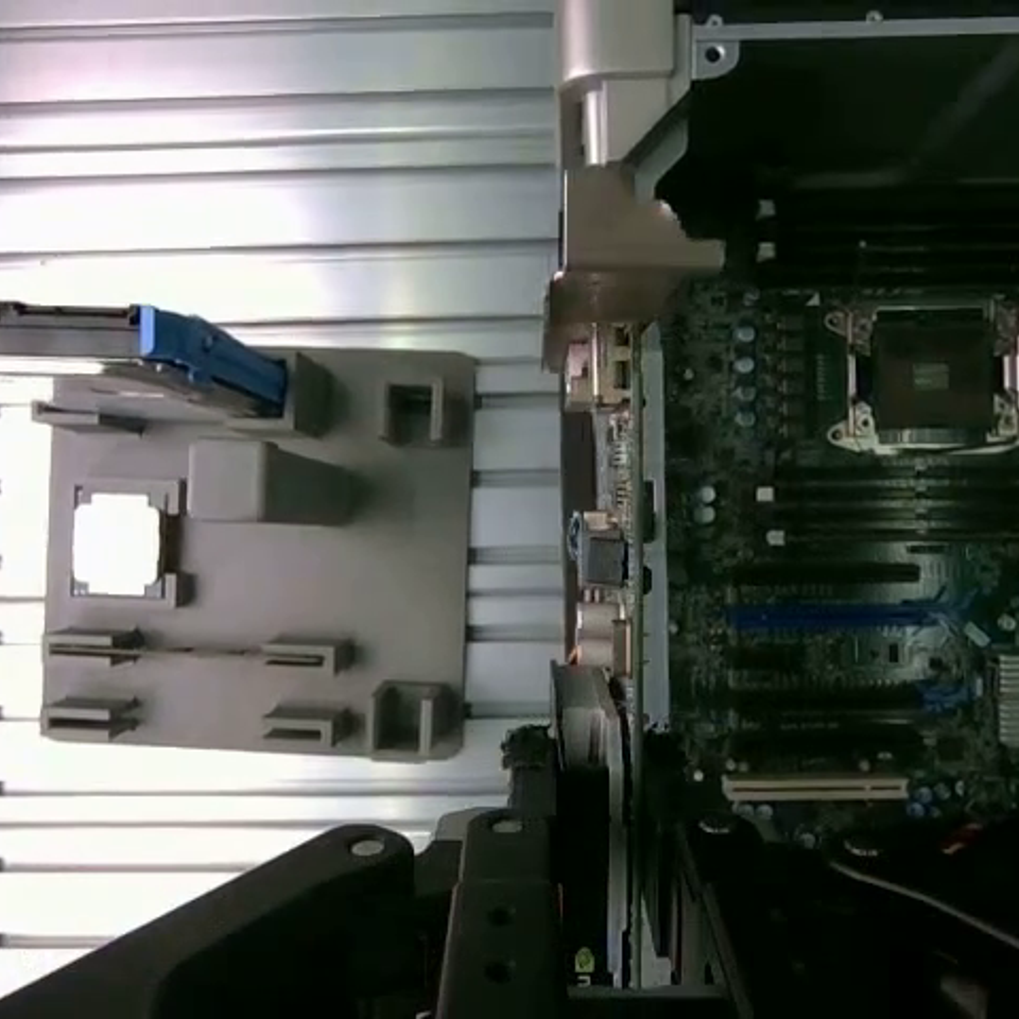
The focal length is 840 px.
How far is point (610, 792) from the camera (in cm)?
13.6
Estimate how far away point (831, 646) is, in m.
0.407
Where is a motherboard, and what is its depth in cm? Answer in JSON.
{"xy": [943, 440], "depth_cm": 40.5}
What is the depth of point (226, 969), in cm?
8.0
